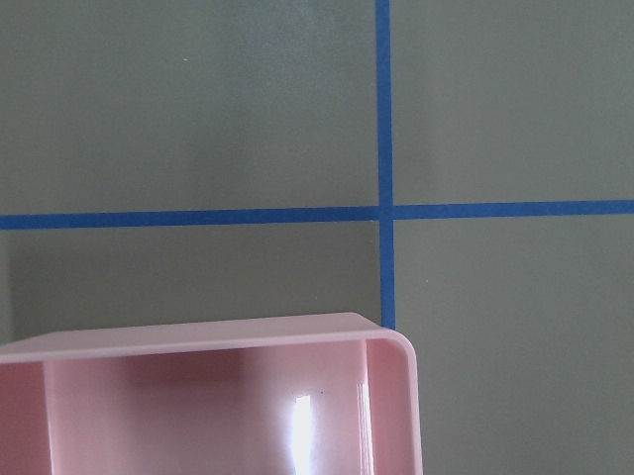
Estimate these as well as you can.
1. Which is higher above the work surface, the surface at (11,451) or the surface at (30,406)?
The surface at (11,451).
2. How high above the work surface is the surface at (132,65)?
Around 0 mm.
